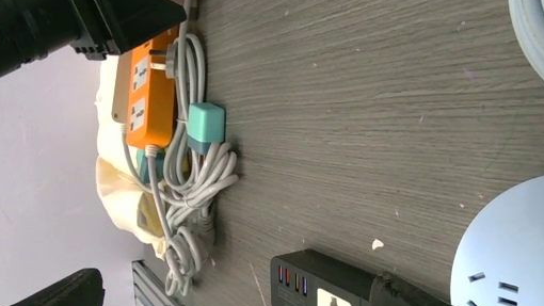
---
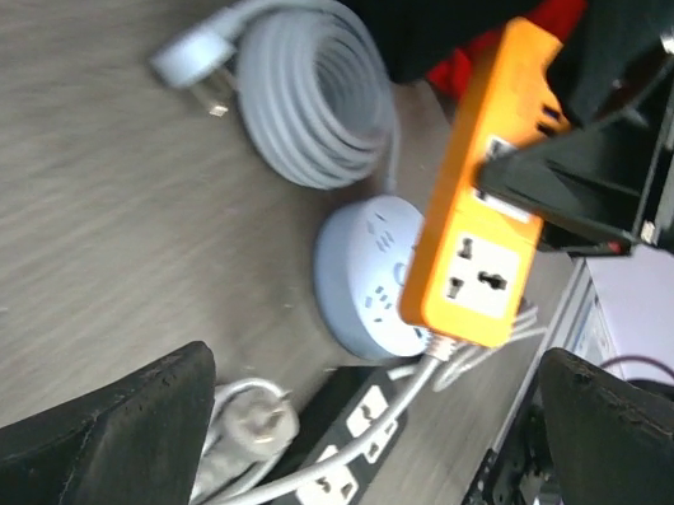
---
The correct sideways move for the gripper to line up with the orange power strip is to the right.
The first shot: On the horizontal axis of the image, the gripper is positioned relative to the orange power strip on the right.
